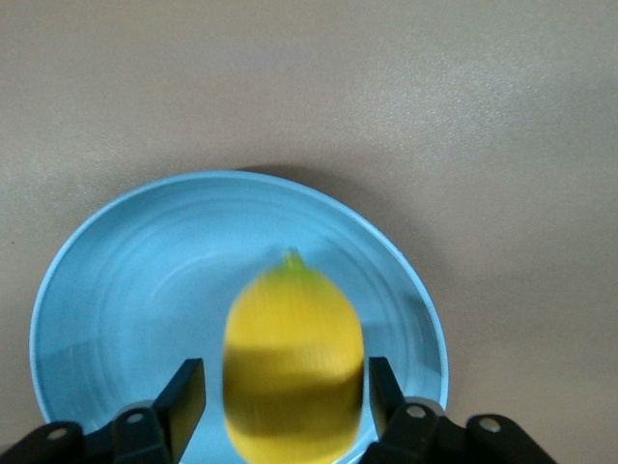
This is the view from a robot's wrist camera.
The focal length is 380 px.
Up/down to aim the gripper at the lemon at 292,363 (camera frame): up
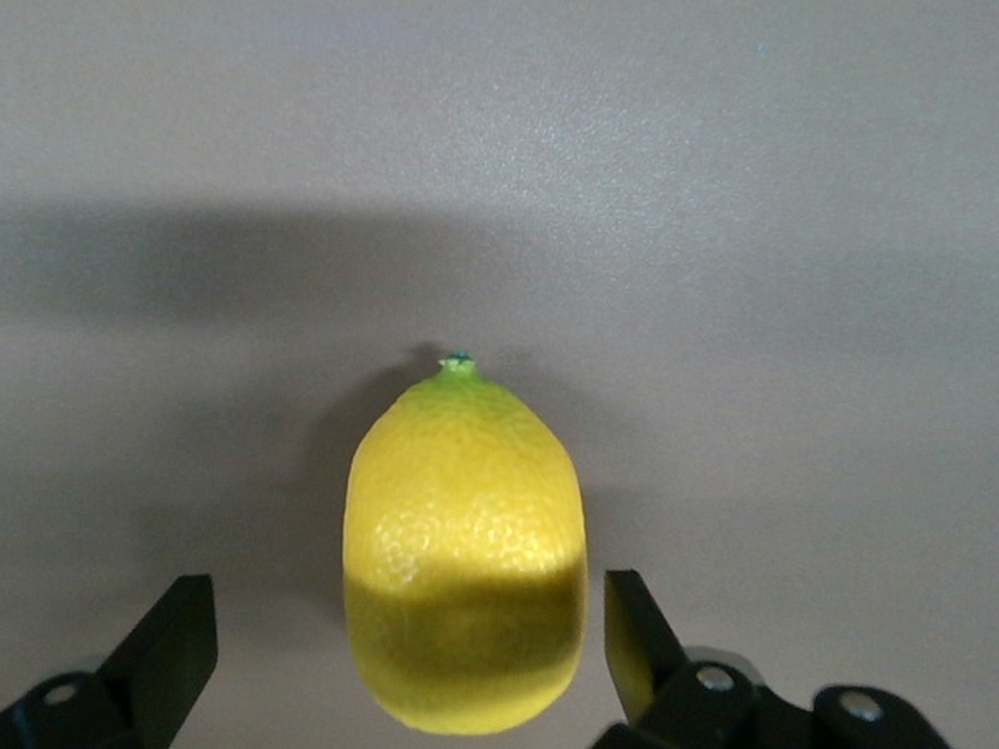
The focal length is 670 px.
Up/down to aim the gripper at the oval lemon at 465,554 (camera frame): up
